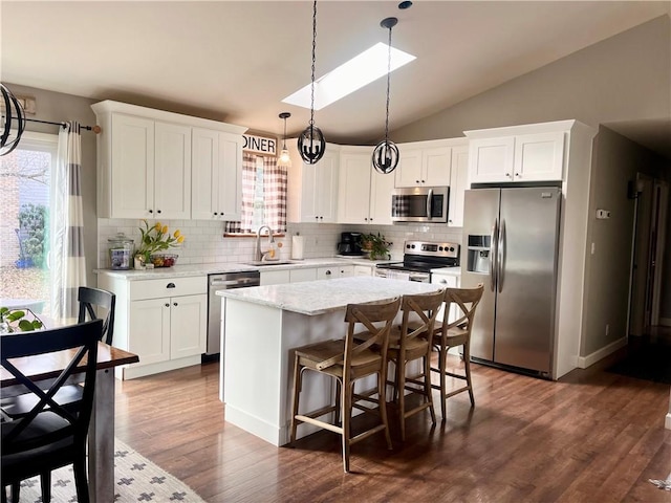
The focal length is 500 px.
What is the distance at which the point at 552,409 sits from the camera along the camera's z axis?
13.0 ft

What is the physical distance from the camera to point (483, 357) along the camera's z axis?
5086mm

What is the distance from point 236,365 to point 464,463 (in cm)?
161

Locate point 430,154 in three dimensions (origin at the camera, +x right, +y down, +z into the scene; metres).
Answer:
(1.12, -1.14, 5.92)

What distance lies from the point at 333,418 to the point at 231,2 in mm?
2971

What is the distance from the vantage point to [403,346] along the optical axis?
3287 millimetres

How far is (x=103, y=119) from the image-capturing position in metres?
4.42

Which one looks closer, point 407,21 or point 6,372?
point 6,372

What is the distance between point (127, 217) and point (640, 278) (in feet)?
20.5

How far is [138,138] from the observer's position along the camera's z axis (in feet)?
14.8

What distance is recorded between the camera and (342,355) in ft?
10.1

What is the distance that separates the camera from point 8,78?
3963 mm

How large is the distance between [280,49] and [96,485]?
3.43m

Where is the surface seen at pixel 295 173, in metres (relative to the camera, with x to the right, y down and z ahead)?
(-0.49, -0.95, 6.13)

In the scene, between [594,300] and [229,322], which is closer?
[229,322]

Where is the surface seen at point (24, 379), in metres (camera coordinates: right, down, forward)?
(-1.17, 0.48, 1.90)

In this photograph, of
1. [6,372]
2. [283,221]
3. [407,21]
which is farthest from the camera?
[283,221]

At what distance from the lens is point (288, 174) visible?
20.3ft

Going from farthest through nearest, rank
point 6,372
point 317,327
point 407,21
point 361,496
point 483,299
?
point 483,299 > point 407,21 > point 317,327 > point 361,496 > point 6,372

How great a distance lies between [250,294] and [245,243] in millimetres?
2588

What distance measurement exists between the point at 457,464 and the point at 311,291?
4.76 feet

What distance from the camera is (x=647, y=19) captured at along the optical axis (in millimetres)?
4504

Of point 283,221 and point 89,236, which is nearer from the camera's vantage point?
point 89,236
